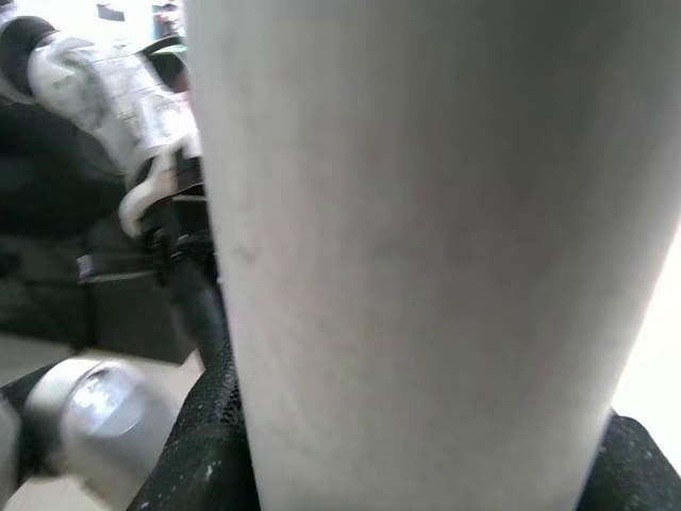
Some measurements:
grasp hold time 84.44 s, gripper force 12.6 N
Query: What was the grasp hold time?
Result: The grasp hold time was 84.44 s.
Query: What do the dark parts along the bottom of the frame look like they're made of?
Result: They look like a black, rubbery or textured plastic material with light specks on it.
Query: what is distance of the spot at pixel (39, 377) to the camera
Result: roughly 30.6cm
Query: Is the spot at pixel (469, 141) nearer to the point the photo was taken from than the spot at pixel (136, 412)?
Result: yes
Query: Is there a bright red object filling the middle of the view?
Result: No, nothing like that.
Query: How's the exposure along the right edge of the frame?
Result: It's blown out to nearly pure white over much of that side.
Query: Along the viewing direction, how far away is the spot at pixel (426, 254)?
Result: roughly 4.7cm
